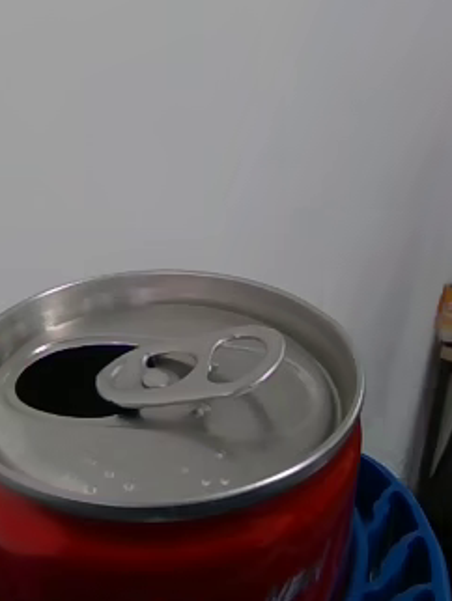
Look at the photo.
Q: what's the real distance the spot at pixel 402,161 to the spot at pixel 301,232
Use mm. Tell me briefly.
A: Straight line: 392 mm.
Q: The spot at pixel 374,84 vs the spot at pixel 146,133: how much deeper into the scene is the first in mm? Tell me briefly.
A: I'd say 408 mm.
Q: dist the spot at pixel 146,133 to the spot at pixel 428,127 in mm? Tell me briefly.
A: Somewhere around 831 mm.
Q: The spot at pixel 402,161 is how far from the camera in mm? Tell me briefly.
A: About 1056 mm from the camera.
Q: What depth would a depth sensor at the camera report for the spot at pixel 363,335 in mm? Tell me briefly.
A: That's 1081 mm.
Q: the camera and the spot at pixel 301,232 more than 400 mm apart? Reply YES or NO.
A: YES.
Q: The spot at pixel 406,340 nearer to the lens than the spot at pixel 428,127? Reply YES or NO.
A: NO.
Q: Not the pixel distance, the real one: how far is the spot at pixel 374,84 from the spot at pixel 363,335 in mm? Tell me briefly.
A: Close to 381 mm.
